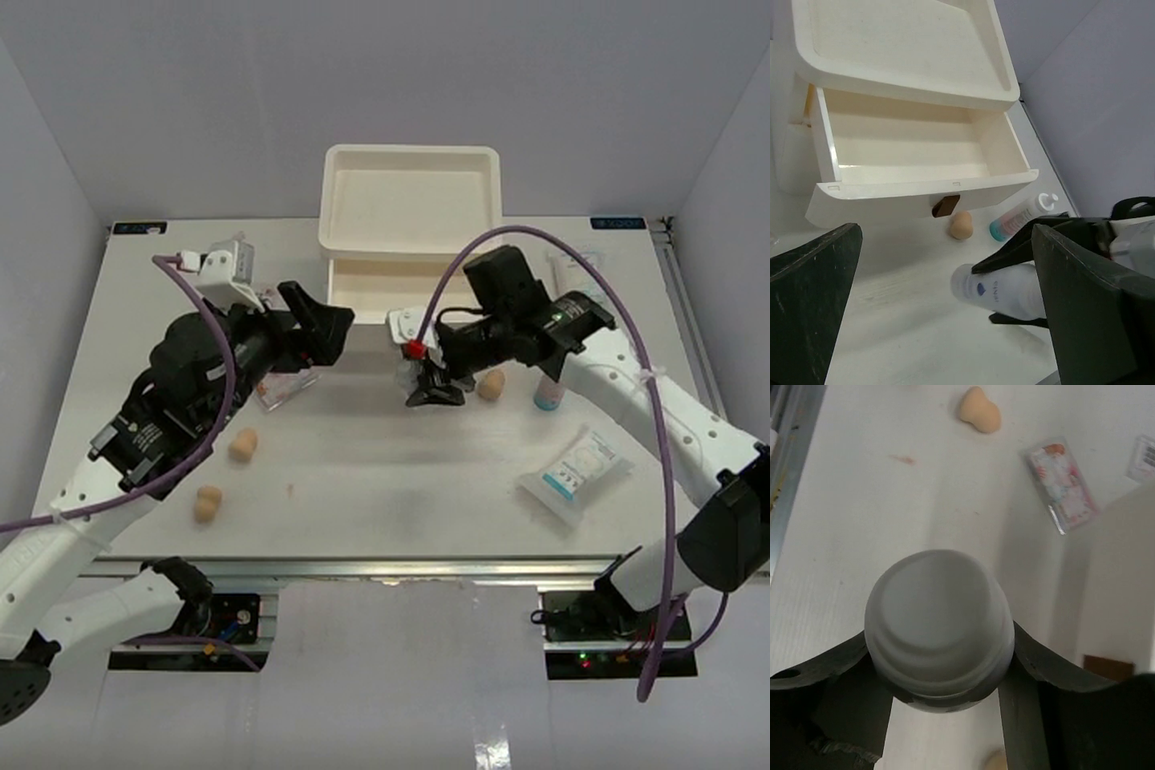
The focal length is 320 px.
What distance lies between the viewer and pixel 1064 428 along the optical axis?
1.382 feet

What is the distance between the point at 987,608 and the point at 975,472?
331mm

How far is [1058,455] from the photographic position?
0.40 m

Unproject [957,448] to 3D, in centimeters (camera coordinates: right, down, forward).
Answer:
(-0.6, -16.0, 38.8)

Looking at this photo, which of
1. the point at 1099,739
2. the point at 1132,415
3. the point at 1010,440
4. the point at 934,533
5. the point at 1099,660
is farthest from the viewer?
the point at 1132,415

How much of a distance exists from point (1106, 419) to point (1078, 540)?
0.18 metres

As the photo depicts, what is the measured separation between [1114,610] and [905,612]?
0.504 feet

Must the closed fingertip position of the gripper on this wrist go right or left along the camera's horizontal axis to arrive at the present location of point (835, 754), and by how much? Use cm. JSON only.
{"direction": "left", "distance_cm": 2.3}

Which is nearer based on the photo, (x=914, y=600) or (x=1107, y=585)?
(x=914, y=600)

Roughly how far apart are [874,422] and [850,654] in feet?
1.17

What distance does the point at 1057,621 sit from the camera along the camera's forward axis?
388 mm

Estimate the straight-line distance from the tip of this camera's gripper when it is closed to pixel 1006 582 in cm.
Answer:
24.0

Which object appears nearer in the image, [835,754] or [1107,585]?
[835,754]

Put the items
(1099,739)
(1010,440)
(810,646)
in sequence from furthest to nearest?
(1010,440)
(810,646)
(1099,739)

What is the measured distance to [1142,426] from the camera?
0.45 meters

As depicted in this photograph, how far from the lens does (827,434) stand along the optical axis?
1.180 feet

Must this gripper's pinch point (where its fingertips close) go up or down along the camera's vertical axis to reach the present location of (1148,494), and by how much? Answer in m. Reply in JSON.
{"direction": "up", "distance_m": 0.069}

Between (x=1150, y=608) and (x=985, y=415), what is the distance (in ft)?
0.99

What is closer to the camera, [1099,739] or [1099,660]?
[1099,739]

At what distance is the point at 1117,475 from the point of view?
0.43 m

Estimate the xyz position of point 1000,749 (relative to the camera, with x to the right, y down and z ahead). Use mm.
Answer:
(44, 198, 356)

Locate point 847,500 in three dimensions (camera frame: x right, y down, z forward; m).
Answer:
(-0.130, -0.087, 0.355)

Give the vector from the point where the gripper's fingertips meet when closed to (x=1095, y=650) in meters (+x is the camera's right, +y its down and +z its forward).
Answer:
(0.092, 0.028, 0.051)

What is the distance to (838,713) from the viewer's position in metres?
0.07

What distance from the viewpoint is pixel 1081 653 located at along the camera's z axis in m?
0.21

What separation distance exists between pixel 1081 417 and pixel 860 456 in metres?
0.30

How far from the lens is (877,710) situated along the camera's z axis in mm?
101
